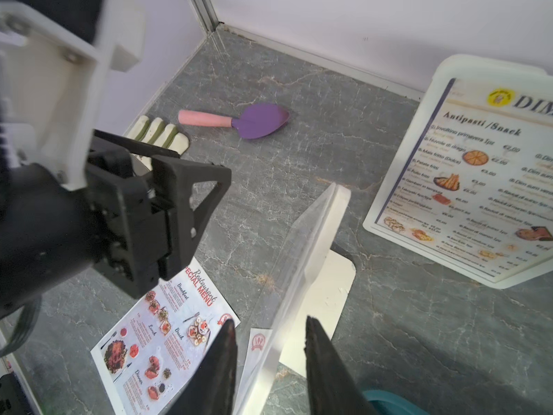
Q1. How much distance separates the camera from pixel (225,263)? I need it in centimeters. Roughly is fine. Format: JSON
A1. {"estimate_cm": 36}

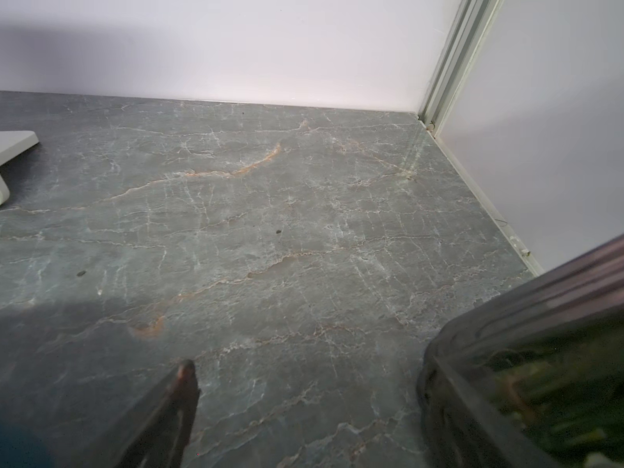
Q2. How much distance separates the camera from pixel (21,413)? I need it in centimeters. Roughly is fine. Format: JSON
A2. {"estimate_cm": 14}

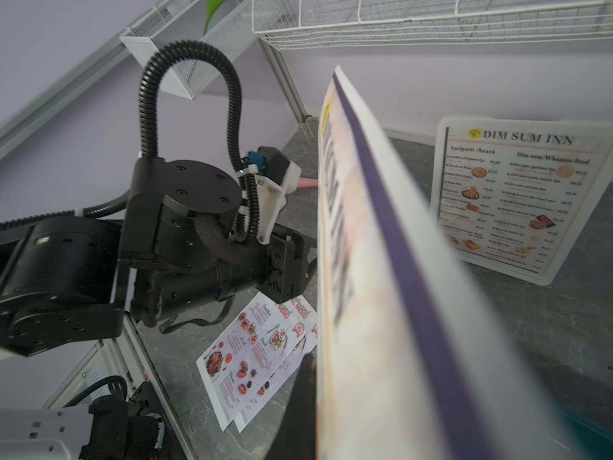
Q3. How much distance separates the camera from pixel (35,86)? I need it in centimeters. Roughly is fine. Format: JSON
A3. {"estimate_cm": 43}

